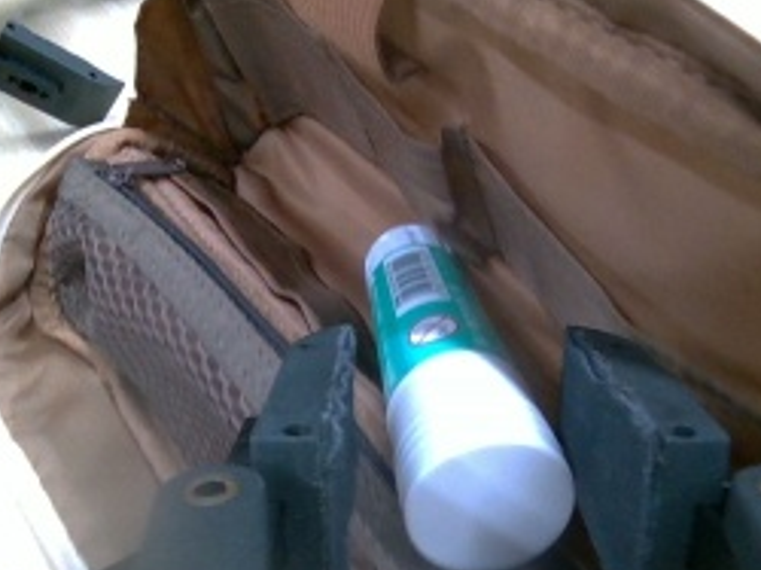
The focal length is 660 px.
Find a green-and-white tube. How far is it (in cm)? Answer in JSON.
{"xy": [448, 394], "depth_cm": 9.1}
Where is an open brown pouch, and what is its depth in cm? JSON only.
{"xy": [701, 236], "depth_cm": 8.8}
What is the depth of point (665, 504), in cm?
7.2
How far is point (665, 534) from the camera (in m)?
0.073
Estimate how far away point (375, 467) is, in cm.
9.7
